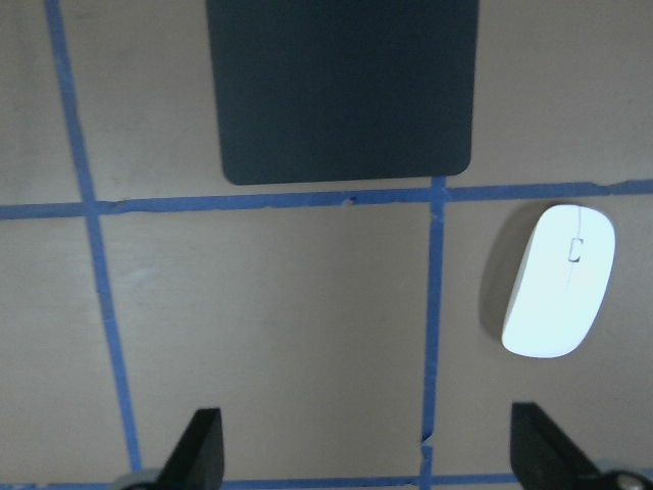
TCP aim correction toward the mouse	5.6 inches right, 0.5 inches up
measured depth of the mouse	12.3 inches
